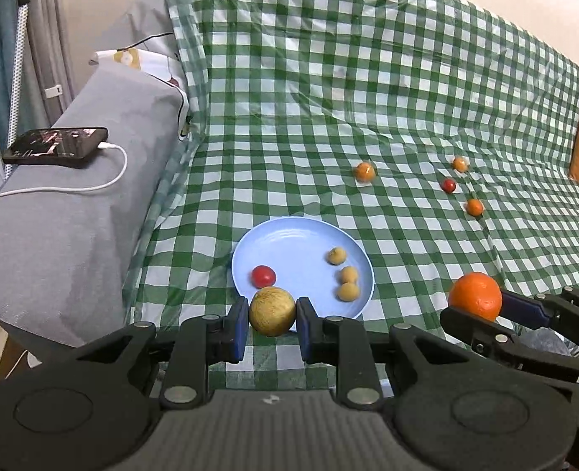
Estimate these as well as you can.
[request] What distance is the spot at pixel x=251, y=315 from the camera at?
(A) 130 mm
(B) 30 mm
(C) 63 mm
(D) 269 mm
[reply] (A) 130 mm
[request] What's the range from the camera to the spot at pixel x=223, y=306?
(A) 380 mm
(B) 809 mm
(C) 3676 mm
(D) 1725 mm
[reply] (A) 380 mm
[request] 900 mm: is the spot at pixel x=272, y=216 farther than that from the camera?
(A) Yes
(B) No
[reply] (B) No
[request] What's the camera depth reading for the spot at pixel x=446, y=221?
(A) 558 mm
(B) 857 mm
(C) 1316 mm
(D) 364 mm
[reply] (A) 558 mm
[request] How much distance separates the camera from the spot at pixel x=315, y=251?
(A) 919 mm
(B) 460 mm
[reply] (B) 460 mm
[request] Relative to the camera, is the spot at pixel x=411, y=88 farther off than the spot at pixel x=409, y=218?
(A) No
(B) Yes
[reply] (B) Yes
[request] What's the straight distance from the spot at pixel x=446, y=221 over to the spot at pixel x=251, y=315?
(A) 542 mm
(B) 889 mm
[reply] (A) 542 mm
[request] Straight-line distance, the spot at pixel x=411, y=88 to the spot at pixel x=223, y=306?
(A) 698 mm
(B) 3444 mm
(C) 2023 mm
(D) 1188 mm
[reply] (A) 698 mm
